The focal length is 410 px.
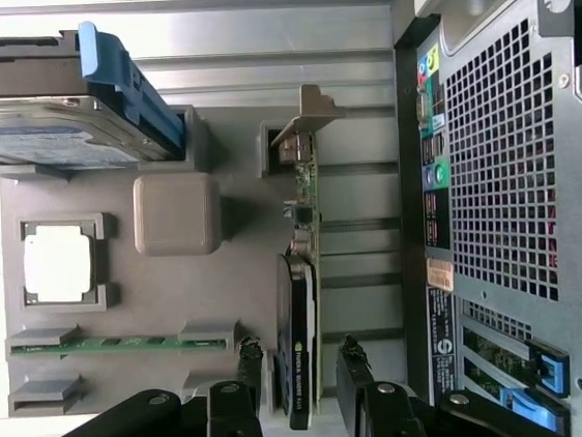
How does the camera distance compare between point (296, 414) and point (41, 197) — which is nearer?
point (296, 414)

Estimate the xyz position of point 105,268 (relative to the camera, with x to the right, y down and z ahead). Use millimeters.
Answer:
(-126, 34, 271)

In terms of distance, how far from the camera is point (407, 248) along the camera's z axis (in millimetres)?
275

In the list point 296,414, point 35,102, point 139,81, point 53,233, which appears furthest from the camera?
point 53,233

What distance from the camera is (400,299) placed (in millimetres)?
290

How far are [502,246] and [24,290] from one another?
0.921ft

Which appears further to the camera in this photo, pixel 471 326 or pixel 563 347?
pixel 471 326

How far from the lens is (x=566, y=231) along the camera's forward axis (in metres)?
0.144

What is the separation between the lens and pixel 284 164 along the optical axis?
0.259 metres

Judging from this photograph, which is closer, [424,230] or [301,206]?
[301,206]

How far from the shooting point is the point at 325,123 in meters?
0.180

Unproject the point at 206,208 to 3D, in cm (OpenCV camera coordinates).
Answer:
(-2.9, -0.3, 14.1)

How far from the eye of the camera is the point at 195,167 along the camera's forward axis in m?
0.241

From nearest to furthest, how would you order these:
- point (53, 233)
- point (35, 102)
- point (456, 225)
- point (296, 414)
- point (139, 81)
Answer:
point (35, 102) < point (139, 81) < point (296, 414) < point (456, 225) < point (53, 233)

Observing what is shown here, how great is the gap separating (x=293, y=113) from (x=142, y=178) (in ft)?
0.533

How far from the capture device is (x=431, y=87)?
254mm

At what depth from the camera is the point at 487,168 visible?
196 mm

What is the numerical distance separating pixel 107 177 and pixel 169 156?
0.068 metres

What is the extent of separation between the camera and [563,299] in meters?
0.146

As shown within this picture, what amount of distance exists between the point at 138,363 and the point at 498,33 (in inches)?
11.18

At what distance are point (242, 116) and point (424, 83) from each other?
12.0 centimetres

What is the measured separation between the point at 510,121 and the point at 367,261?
140 mm

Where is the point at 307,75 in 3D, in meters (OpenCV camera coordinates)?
(0.011, -0.100, 0.288)
